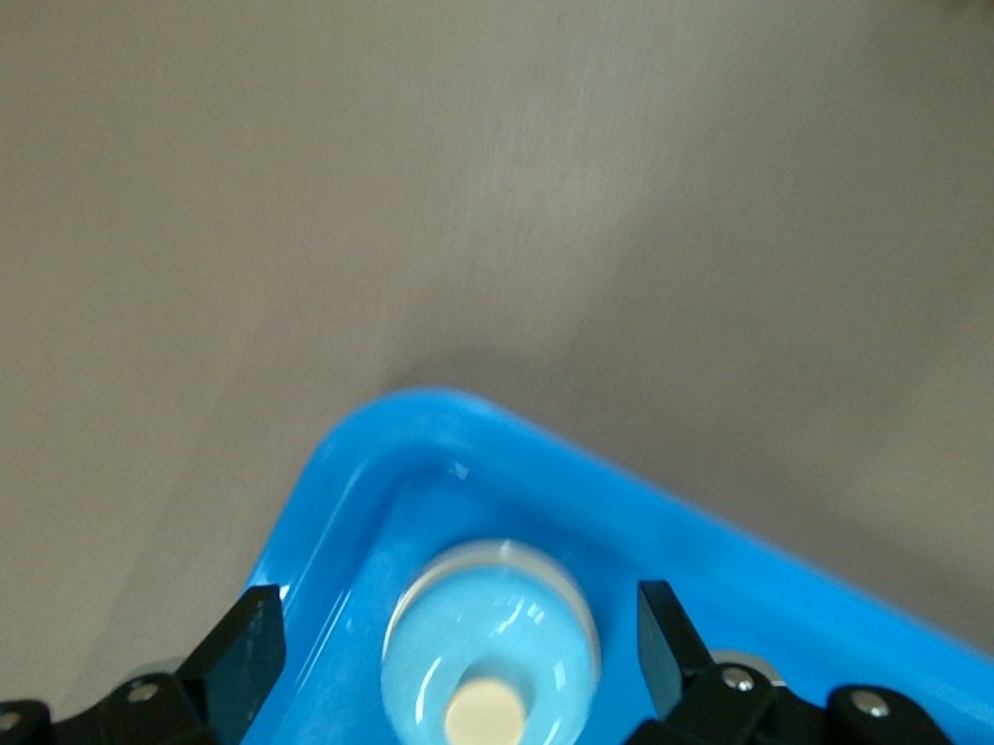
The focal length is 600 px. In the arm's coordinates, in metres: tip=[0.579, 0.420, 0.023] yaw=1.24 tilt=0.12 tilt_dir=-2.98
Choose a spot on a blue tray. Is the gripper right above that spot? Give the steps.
Blue tray: pixel (426, 472)
Spot straight below the gripper: (460, 593)
Error right in the picture ≈ -0.013 m
Error up in the picture ≈ 0.031 m
Picture right, in the arm's axes = (cos(yaw), sin(yaw)) = (cos(1.24), sin(1.24)) = (0.325, 0.946)
Picture up, in the arm's axes = (-sin(yaw), cos(yaw)) = (-0.946, 0.325)
Move = error right × picture right + error up × picture up = -0.013 × (0.325, 0.946) + 0.031 × (-0.946, 0.325) = (-0.034, -0.002) m
Goal = tip + move = (0.579, 0.420) + (-0.034, -0.002) = (0.545, 0.418) m
Distance to move = √((-0.034)² + (-0.002)²) = 0.034 m
Lined up (within 0.02 m)? 0.034 ≥ 0.02, so no
